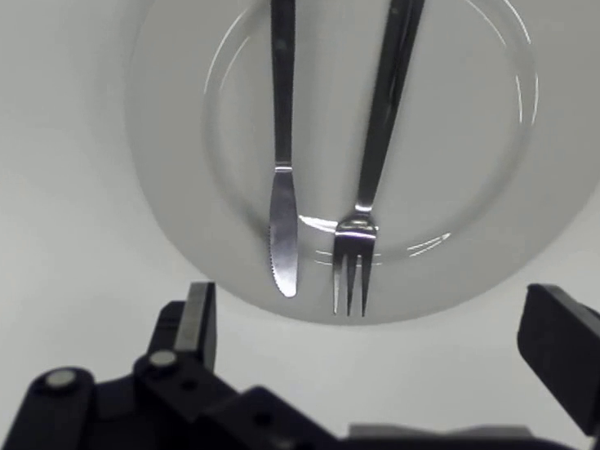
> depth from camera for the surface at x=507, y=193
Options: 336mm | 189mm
336mm
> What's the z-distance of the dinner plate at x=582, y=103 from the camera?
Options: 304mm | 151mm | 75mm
304mm
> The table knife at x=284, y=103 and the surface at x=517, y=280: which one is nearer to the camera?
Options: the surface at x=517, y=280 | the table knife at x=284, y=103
the table knife at x=284, y=103
